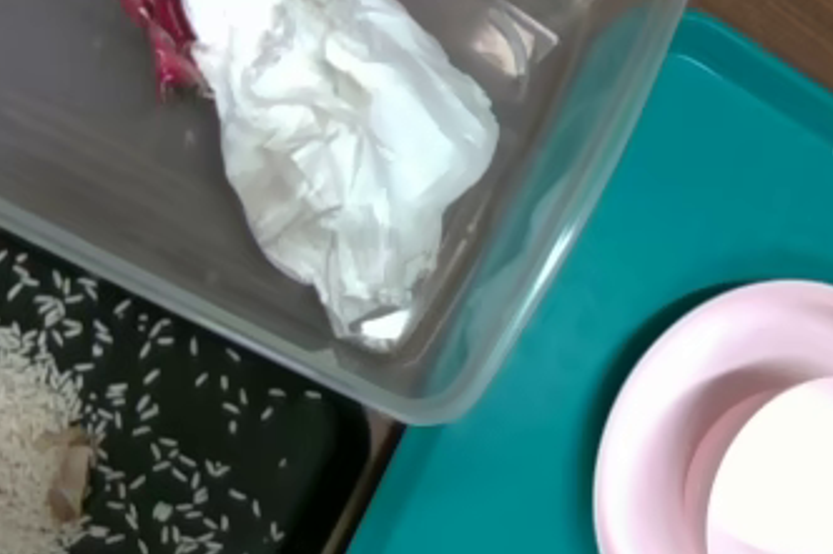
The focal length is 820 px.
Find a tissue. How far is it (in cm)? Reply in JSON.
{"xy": [357, 121], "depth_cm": 30.1}
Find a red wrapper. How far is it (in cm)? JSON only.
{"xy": [156, 8], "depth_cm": 27.8}
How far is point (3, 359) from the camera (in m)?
0.307
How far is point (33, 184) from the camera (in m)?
0.305
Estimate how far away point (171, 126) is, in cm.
31.6
